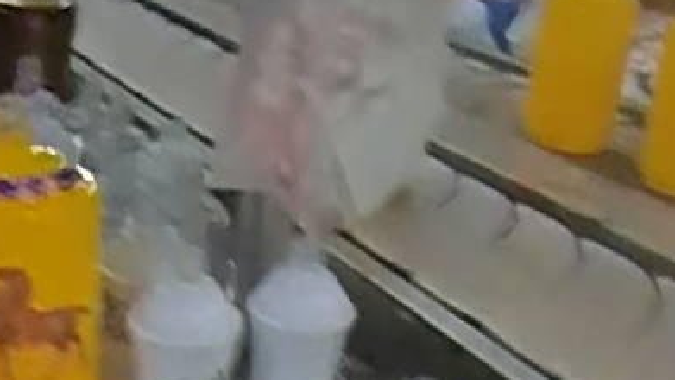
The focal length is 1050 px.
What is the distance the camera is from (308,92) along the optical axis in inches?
19.70

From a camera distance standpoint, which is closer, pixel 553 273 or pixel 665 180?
pixel 553 273

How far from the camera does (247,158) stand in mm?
521

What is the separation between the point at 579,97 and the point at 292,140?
0.565 m

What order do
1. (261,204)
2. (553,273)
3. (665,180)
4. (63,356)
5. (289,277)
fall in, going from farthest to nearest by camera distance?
(665,180) → (553,273) → (261,204) → (289,277) → (63,356)

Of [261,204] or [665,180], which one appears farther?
[665,180]

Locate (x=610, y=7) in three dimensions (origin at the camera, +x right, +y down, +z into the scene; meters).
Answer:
(0.252, -0.168, 0.969)

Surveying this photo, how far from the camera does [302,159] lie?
0.525m

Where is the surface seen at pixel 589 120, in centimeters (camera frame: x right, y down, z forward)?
(24.6, -6.8, 102.0)

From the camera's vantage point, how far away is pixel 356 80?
0.521 m

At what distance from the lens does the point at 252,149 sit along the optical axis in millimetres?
519

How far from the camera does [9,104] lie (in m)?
0.503

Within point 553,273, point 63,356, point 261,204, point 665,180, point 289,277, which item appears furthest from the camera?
point 665,180

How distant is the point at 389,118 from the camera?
0.551 m

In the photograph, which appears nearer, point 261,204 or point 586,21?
point 261,204

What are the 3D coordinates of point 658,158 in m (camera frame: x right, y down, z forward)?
(0.285, -0.028, 0.926)

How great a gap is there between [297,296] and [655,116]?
1.664ft

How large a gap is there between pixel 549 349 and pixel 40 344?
0.319 metres

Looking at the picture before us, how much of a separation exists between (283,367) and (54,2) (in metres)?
0.421

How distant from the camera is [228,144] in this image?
1.691 ft

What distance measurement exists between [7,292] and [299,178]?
0.152m

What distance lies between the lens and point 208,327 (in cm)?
54.3

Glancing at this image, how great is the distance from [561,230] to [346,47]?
0.368 metres
